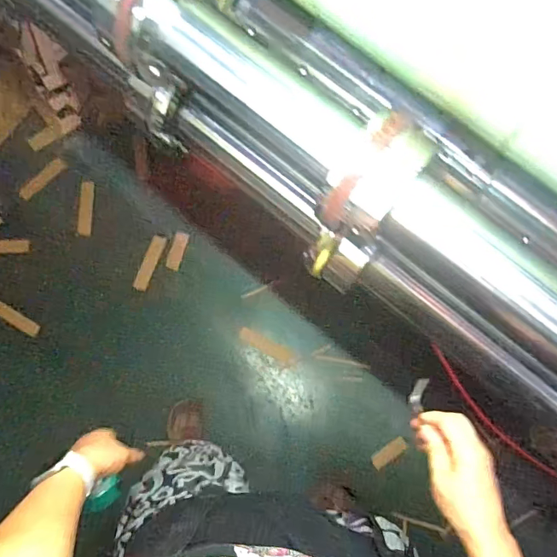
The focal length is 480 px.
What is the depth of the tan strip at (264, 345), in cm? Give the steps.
Endpoints: (239, 330), (295, 364)
Actual size ≈ 20.3 cm
Size in pixels = √((295 − 239)² + (364 − 330)²) = 66 px
Distance = focal length × actual size / size in pixels = 480 × 20.3 / 66 = 147.6 cm
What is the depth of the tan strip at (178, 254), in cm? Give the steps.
Endpoints: (183, 232), (170, 270)
Actual size ≈ 12.5 cm
Size in pixels = √((183 − 170)² + (270 − 232)²) = 40 px
Distance = focal length × actual size / size in pixels = 480 × 12.5 / 40 = 150.0 cm
